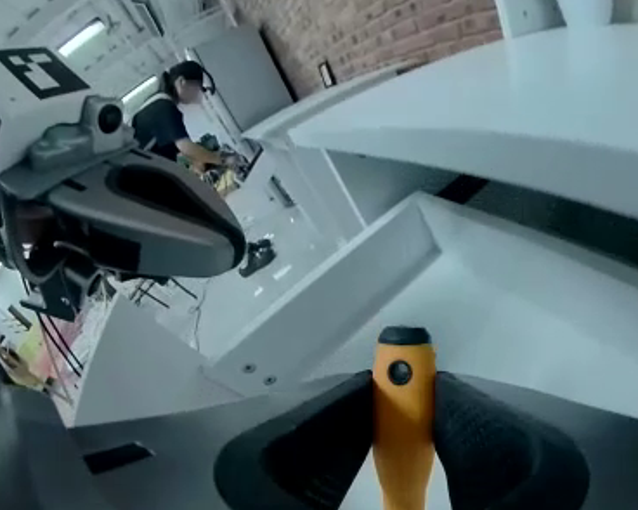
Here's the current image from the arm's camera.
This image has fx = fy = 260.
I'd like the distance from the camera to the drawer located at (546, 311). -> 16.7 cm.
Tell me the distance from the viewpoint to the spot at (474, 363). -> Looks like 18.6 cm.
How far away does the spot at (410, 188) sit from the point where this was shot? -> It's roughly 29.7 cm from the lens.
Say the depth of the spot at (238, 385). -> The spot at (238, 385) sits about 26.7 cm away.
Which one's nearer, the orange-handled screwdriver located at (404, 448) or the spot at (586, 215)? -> The orange-handled screwdriver located at (404, 448) is closest.
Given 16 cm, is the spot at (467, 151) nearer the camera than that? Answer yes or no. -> Yes
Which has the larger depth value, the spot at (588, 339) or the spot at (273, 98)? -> It would be the spot at (273, 98).
